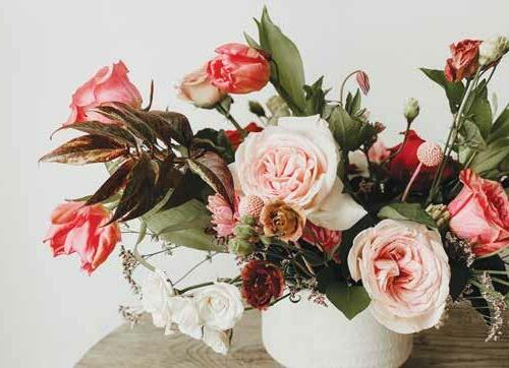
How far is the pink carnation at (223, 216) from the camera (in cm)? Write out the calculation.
Endpoints: (215, 194), (229, 236)
True size ~ 4.5 cm
Apparent size = sqrt((229 - 215)**2 + (236 - 194)**2) = 44 px
Focal length ~ 770 px
Distance from the camera = focal length * true size / apparent size = 770 * 4.5 / 44 = 78.8 cm
